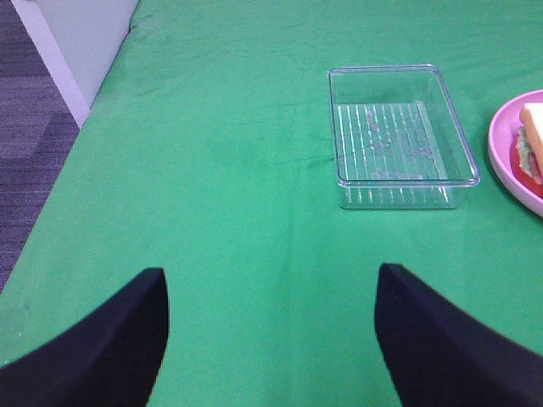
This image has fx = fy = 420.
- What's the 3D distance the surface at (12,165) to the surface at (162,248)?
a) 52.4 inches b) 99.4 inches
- a
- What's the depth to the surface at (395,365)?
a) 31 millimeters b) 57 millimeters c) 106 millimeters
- c
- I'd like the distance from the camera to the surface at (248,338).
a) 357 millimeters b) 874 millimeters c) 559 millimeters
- a
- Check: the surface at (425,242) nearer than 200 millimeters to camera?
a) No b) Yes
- a
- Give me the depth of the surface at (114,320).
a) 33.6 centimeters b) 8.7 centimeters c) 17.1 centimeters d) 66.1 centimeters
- b
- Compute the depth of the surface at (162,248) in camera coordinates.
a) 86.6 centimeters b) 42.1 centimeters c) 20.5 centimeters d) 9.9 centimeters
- b
